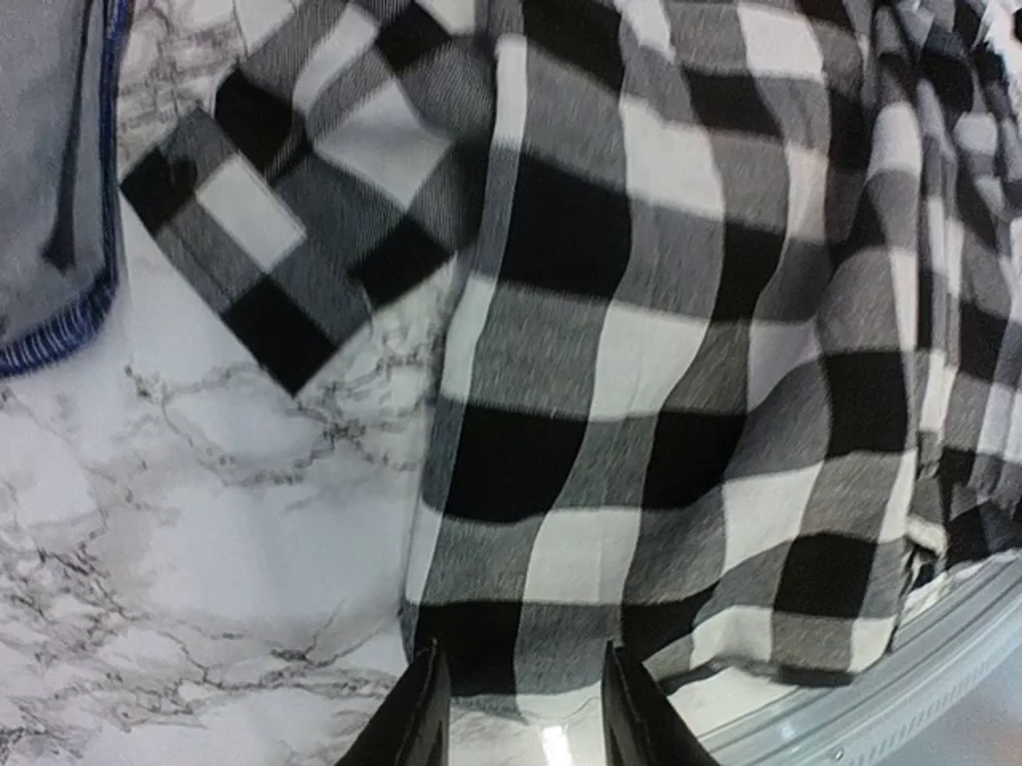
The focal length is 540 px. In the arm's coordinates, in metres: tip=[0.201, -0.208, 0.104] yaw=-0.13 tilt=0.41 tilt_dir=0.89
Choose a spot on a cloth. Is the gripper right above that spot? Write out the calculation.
Cloth: at (732, 351)
Spot straight below the gripper: (472, 537)
Error right in the image ≈ 0.096 m
Error up in the image ≈ 0.058 m
Image right, in the arm's axes = (cos(yaw), sin(yaw)) = (cos(-0.13), sin(-0.13)) = (0.992, -0.130)
Image up, in the arm's axes = (-sin(yaw), cos(yaw)) = (0.130, 0.992)
Move = error right · image right + error up · image up = 0.096 · (0.992, -0.130) + 0.058 · (0.130, 0.992) = (0.103, 0.045) m
New position = tip + move = (0.201, -0.208) + (0.103, 0.045) = (0.304, -0.163) m
Length of the move = √(0.103² + 0.045²) = 0.112 m
Lined up (within 0.02 m)? 0.112 ≥ 0.02, so no
